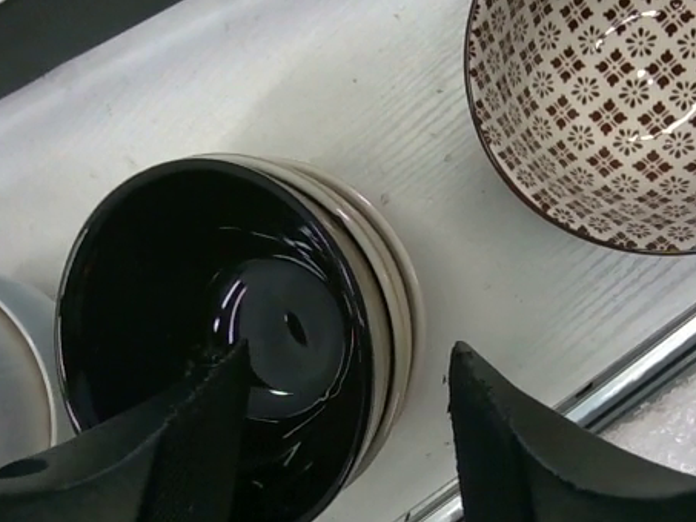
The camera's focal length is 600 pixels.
the point at (612, 304) depth from viewpoint (mm): 236
the point at (384, 11) z distance from camera (mm): 254
measured distance the pale grained table @ (383, 99) to the point at (0, 152) (mm): 198
larger camera distance the point at (484, 85) or the point at (192, 324): point at (192, 324)
the pale grained table @ (383, 99) depth (mm): 256
distance camera to the point at (0, 152) (mm): 310
the point at (188, 499) observed depth (mm): 95
the point at (607, 220) observed depth (mm): 183
